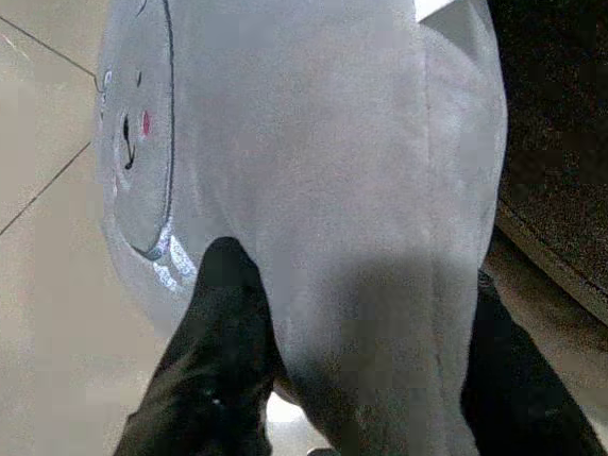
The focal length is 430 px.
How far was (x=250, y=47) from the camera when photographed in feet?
0.269

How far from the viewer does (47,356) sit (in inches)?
16.47

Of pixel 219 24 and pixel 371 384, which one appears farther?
pixel 219 24

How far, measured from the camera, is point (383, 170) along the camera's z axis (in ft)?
0.202

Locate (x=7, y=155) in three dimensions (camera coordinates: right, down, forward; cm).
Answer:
(-34.4, -8.4, 50.3)

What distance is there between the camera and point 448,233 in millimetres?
62

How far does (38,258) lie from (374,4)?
48.8cm

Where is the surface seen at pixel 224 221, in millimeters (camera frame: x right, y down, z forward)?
(-16, -1, 89)

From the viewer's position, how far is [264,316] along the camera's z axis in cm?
6.7

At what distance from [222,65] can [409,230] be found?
5.6 cm

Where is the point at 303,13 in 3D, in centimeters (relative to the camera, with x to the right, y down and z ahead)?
(0.0, -3.7, 7.4)

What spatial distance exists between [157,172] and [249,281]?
0.071m

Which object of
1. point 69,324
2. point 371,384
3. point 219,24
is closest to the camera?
point 371,384

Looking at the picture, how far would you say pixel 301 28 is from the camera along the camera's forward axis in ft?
0.241

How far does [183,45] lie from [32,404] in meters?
0.424

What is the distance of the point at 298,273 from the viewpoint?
0.065m

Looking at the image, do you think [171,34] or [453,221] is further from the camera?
[171,34]

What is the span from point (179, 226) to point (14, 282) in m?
0.426

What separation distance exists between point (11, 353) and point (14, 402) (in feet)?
0.153

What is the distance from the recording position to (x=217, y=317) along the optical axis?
0.065m

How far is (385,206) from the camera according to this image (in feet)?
0.198

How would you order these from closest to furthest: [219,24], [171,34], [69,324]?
[219,24], [171,34], [69,324]

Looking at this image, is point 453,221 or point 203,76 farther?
point 203,76
